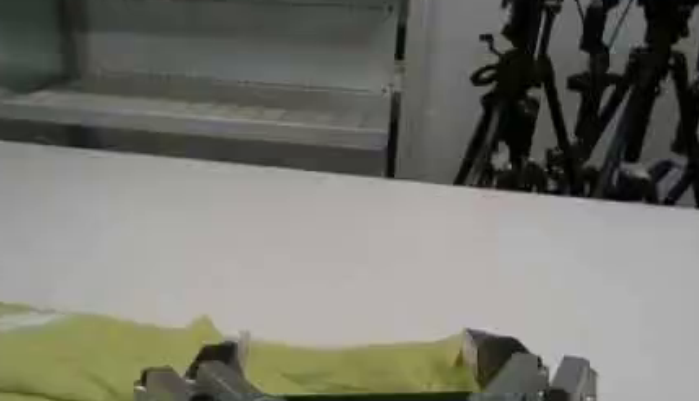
farther from viewpoint the surface at (70, 103) vs the surface at (124, 336) ... The surface at (70, 103).
the surface at (8, 162) to the surface at (149, 286) depth separation ... 0.244 m.
camera depth of the surface at (186, 315) ... 0.362 m.
the surface at (250, 114) depth ... 1.183 m.
distance camera to the surface at (106, 388) ... 0.290 m.
Euclidean distance the surface at (186, 315) to the surface at (149, 286) ... 0.051 m.
distance the surface at (8, 162) to the surface at (124, 336) ... 0.424 m.
